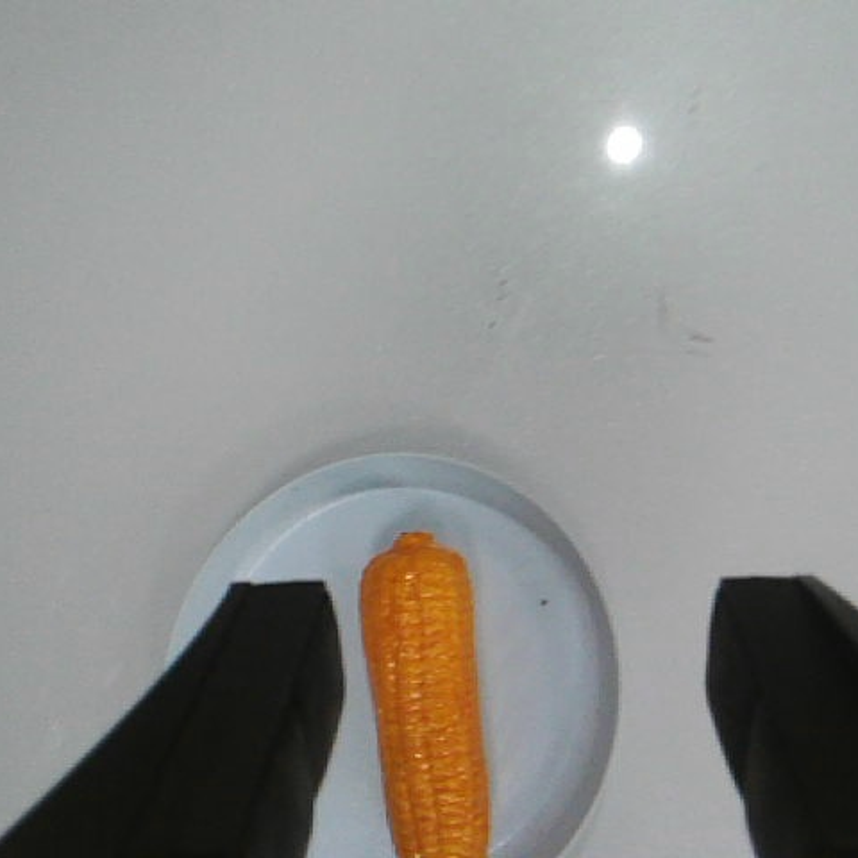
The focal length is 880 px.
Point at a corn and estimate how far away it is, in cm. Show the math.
Location: (419, 617)
Edge pixels: (373, 701), (478, 692)
Size in pixels = √((478 − 373)² + (701 − 692)²) = 105 px
True size ≈ 4.0 cm
Distance = focal length × true size ÷ size in pixels = 880 × 4.0 ÷ 105 = 33.5 cm
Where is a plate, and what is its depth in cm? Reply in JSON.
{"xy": [546, 642], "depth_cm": 37.0}
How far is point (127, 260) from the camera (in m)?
0.415
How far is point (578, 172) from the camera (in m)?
0.409
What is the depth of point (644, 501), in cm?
37.8
